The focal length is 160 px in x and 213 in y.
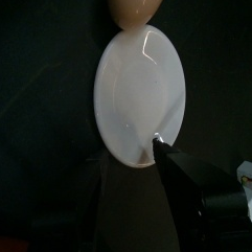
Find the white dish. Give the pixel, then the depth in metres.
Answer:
[139,94], 0.159 metres

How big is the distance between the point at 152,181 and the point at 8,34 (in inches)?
6.43

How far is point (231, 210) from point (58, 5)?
0.152 metres

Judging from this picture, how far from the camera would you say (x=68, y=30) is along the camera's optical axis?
134 mm

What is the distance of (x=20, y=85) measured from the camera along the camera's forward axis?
0.406 ft

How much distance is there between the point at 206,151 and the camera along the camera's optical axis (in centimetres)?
23.5

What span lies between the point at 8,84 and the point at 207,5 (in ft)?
0.756

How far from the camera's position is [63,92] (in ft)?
0.451

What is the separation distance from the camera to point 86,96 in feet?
0.476

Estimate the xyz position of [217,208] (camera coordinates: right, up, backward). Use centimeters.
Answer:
(4.0, -2.7, -7.1)

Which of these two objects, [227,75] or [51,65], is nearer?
[51,65]

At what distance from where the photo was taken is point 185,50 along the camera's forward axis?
201mm

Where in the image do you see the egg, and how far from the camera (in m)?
(137, 2), 0.117 m

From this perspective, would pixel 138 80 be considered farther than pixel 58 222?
Yes

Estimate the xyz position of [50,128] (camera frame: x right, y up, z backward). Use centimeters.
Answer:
(-6.1, -0.1, -13.4)

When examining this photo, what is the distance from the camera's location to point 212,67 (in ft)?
0.733

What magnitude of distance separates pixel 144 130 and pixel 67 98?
7.6cm

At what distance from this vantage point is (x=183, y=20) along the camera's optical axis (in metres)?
0.195

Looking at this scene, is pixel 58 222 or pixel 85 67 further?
pixel 85 67
